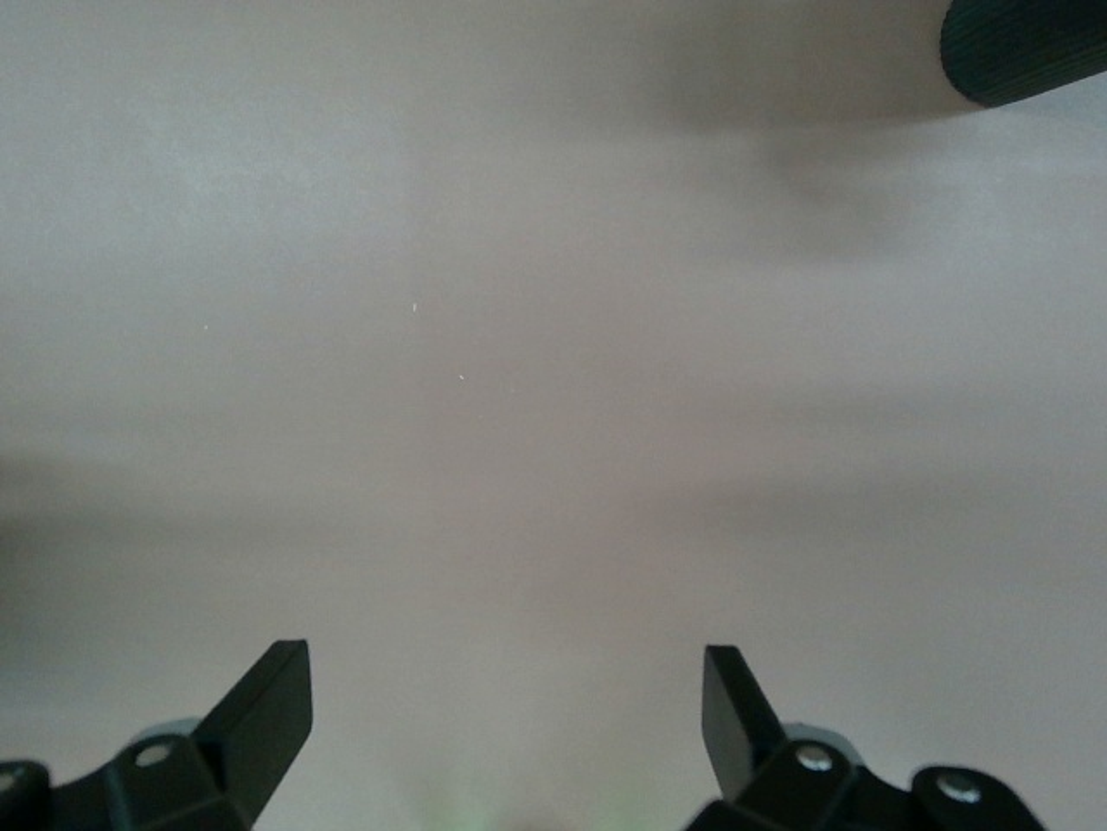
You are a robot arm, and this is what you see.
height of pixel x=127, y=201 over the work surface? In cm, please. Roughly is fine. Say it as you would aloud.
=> zero centimetres
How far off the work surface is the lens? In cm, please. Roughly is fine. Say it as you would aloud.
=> fifty-four centimetres
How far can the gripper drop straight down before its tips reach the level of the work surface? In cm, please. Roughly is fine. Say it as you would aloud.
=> forty centimetres
